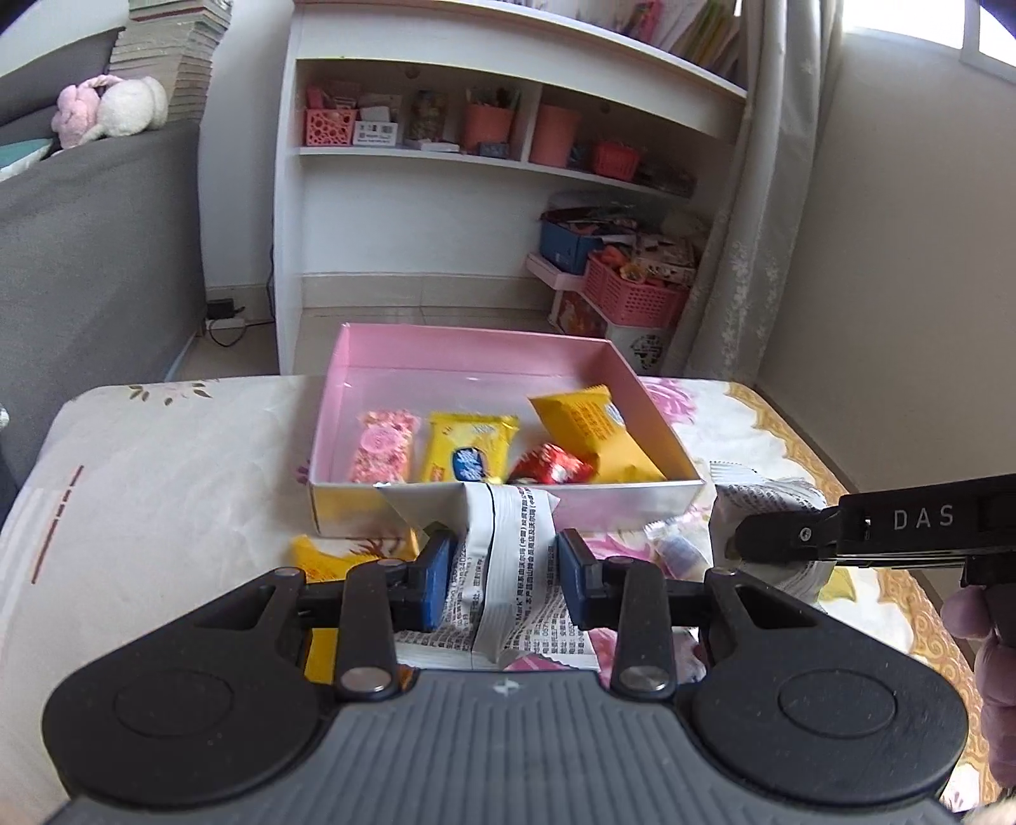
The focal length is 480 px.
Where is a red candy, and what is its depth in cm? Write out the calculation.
Pixel: (552, 462)
Edge pixels: (516, 462), (592, 466)
Size in pixels = √((592 - 516)² + (466 - 462)²) = 76 px
True size ≈ 5.0 cm
Depth = focal length × true size / size in pixels = 480 × 5.0 / 76 = 31.6 cm
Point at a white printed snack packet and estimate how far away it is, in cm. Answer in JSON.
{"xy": [501, 559], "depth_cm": 14.2}
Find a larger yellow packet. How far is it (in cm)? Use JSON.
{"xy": [594, 435], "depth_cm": 32.5}
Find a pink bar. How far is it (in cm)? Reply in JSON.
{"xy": [384, 444], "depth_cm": 30.1}
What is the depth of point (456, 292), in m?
1.28
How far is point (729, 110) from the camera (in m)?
0.71
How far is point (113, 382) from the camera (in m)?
0.52
